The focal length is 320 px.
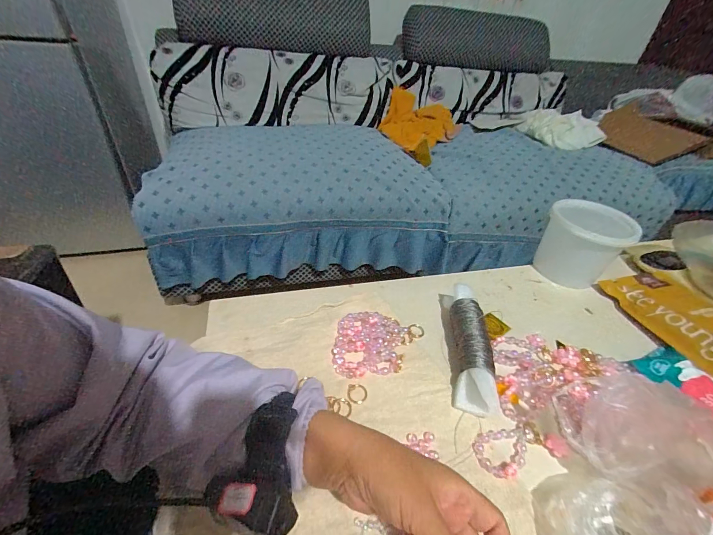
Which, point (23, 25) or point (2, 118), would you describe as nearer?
point (23, 25)

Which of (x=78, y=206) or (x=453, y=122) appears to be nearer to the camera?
(x=78, y=206)

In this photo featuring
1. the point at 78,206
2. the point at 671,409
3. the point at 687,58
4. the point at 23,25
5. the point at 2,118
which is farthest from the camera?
the point at 687,58

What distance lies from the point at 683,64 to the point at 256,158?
225.0 cm

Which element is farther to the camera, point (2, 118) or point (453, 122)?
point (453, 122)

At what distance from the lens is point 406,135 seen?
4.472 feet

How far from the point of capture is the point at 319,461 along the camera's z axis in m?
0.250

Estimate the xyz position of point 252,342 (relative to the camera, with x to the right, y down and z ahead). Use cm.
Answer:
(-13.3, 9.6, 41.3)

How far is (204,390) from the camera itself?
0.924 ft

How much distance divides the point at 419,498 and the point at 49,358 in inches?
10.61

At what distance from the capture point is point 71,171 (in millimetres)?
1165

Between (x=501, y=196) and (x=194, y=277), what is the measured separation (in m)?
1.019

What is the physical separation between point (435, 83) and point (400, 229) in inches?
33.50

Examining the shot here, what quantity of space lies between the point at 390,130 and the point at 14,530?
4.700 ft

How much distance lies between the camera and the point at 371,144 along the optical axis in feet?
3.776

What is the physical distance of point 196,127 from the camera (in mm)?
1210

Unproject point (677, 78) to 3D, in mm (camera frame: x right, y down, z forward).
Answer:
(1716, -1013, 1721)

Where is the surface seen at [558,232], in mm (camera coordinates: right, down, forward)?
(343, -60, 548)

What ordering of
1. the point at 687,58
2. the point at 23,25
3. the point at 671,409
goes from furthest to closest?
the point at 687,58 > the point at 23,25 > the point at 671,409

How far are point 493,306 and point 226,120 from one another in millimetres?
1203

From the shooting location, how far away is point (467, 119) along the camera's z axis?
60.21 inches

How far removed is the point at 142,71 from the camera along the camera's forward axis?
1.397 m

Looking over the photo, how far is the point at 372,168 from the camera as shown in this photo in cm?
104.4
